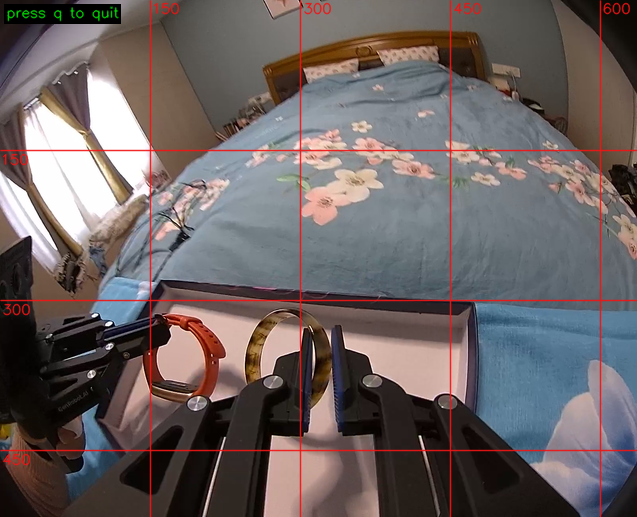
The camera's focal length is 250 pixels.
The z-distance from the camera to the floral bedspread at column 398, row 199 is 34.8 centimeters.
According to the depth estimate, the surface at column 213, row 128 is 227.2 centimeters from the camera.
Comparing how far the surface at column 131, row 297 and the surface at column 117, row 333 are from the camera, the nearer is the surface at column 117, row 333.
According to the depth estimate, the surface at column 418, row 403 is 7.1 centimeters from the camera.
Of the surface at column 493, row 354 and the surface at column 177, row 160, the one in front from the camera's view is the surface at column 493, row 354.
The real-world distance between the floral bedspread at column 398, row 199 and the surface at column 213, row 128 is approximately 284.2 centimeters.
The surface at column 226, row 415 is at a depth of 6.8 centimeters.
